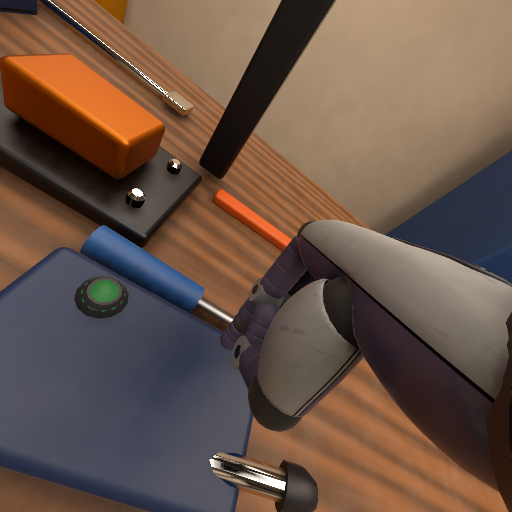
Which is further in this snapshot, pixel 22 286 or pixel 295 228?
pixel 295 228

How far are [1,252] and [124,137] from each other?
0.504 feet

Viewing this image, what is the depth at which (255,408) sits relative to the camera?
0.10m

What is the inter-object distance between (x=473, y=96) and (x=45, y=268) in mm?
2722

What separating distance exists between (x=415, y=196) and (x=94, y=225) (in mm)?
2799

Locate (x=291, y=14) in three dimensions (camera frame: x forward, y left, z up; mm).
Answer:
(275, -41, 276)

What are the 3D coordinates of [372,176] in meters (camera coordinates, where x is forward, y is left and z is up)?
(2.340, -1.133, 0.773)

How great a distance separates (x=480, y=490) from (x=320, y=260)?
23.63 inches

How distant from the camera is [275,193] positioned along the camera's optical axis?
1.889 ft

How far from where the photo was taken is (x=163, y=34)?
196.2 centimetres

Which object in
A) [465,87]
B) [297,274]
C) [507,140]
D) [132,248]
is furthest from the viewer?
[507,140]

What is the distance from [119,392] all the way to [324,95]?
7.957ft

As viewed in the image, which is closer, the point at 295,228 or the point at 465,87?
the point at 295,228

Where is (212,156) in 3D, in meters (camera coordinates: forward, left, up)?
(0.403, 0.073, 0.167)

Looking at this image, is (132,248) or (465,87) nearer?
(132,248)

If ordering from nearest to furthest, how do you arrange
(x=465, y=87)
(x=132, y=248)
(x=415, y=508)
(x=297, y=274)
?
(x=297, y=274) → (x=132, y=248) → (x=415, y=508) → (x=465, y=87)

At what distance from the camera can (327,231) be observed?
0.352ft

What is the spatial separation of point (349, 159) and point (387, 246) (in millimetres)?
2532

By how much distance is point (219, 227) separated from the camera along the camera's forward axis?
39.3cm

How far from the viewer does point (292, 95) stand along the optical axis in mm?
2049

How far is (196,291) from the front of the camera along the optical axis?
10.23 inches

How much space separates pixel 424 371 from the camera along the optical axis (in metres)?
0.05

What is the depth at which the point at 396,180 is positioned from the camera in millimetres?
2318
